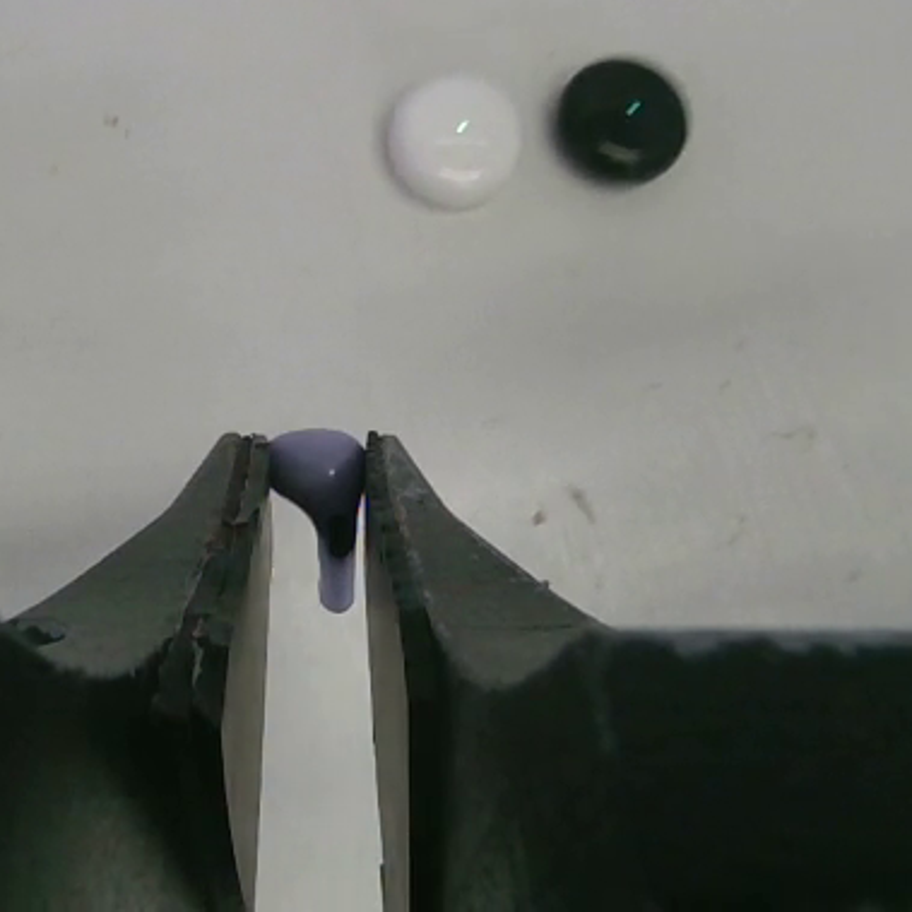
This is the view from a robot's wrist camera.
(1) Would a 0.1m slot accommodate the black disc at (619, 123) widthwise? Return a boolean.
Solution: True
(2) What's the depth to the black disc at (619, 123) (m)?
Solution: Around 0.340m
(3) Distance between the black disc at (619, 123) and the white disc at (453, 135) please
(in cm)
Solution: Around 6.1cm
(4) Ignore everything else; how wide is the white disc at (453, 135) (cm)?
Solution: Around 4.7cm
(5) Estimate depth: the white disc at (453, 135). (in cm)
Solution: Around 33.5cm
